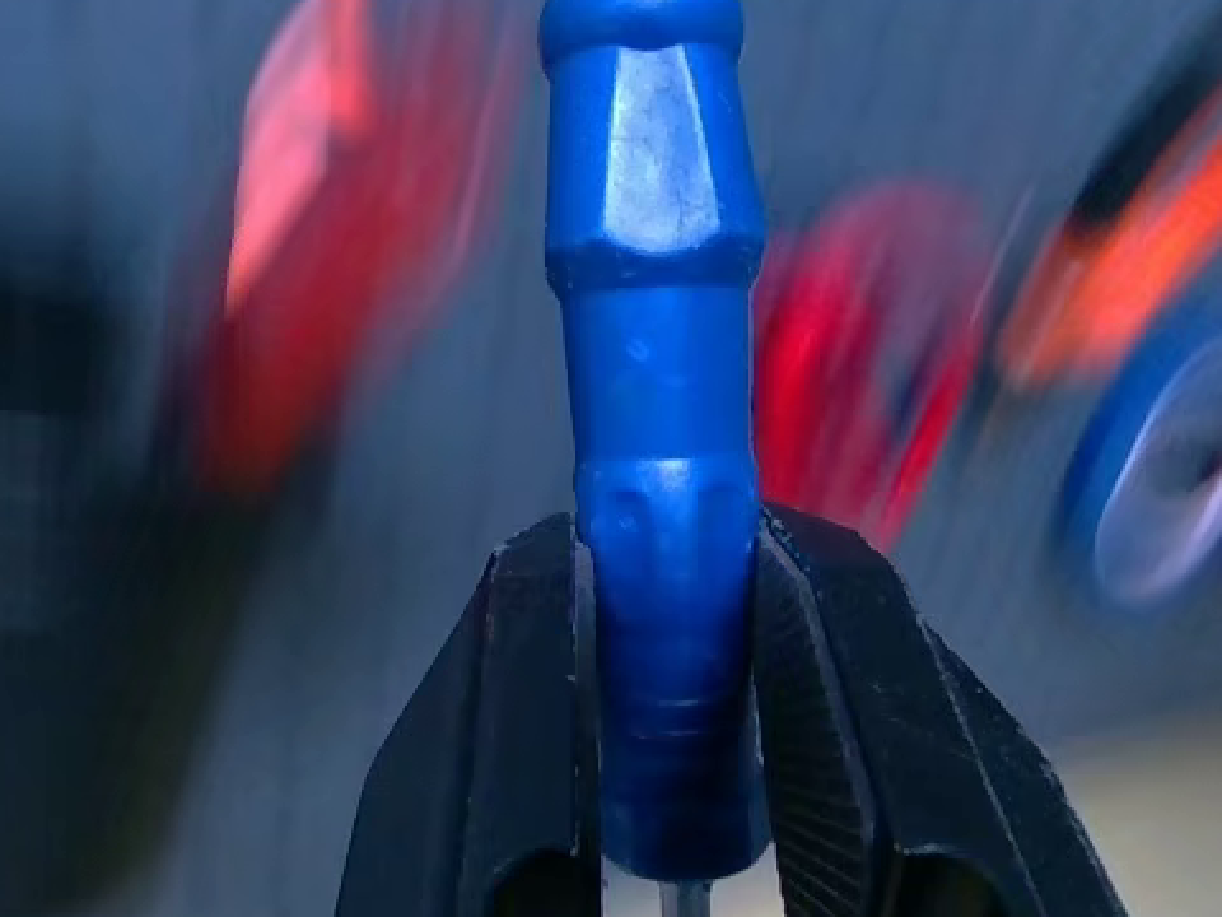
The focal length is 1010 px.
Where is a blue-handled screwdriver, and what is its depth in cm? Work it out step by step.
Pixel: (647, 403)
Edges: (578, 493), (754, 487)
Span in pixels = √((754 - 578)² + (493 - 487)²) = 176 px
True span ≈ 1.7 cm
Distance = focal length × true span / span in pixels = 1010 × 1.7 / 176 = 9.8 cm
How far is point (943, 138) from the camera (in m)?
0.315
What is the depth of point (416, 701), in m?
0.074
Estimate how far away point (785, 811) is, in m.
0.078
